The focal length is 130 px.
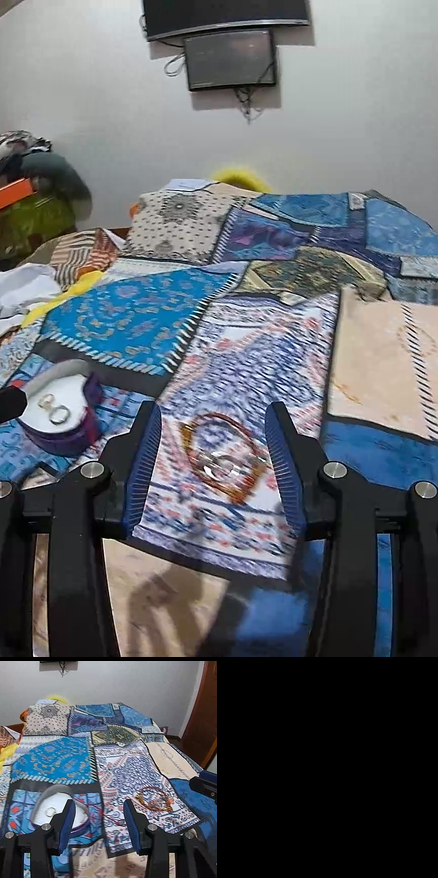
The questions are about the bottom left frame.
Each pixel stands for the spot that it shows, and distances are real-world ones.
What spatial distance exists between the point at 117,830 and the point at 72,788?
14.4 cm

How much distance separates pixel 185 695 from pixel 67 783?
2.250 m

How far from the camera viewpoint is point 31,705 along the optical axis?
53.0 centimetres

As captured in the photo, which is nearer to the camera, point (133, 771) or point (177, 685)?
point (133, 771)

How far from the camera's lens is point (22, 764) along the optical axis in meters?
0.271

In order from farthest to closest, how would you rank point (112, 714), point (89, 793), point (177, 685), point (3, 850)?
point (177, 685), point (112, 714), point (89, 793), point (3, 850)

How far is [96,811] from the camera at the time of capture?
239 mm

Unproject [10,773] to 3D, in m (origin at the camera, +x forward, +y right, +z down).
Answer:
(0.255, -0.246, 0.011)

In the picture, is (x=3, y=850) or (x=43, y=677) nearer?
(x=3, y=850)

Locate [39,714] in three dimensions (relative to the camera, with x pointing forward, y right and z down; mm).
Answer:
(531, -339, -273)

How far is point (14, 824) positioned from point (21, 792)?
2.84 inches

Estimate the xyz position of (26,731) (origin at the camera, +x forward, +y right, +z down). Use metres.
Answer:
(0.508, -0.388, -0.187)

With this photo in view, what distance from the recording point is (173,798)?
9.58 inches

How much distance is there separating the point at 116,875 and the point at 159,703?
1986 mm

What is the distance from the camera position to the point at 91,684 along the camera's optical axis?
1226 mm

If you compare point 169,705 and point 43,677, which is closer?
point 43,677

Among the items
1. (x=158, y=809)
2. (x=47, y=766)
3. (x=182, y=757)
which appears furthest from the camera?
(x=182, y=757)

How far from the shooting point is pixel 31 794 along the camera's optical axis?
0.771ft

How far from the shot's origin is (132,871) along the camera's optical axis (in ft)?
0.423

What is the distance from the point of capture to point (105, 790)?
0.281 metres

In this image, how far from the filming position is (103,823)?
194 mm

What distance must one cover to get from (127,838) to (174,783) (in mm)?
182
